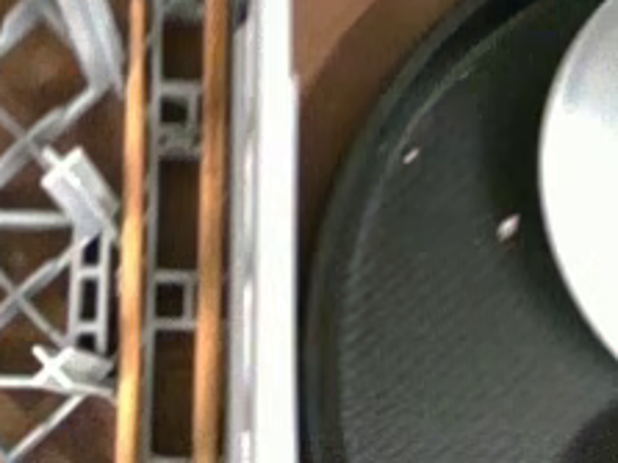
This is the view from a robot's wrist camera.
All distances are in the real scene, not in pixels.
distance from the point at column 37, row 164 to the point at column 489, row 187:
16.2 cm
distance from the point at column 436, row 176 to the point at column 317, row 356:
8.0 cm
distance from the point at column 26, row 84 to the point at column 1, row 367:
10.2 cm
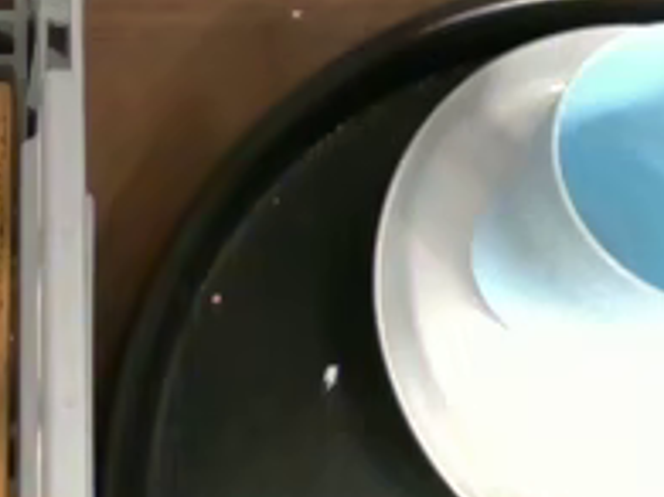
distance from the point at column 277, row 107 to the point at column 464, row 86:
5.9 cm
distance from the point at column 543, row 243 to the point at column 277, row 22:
13.5 cm
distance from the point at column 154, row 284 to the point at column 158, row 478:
5.8 cm
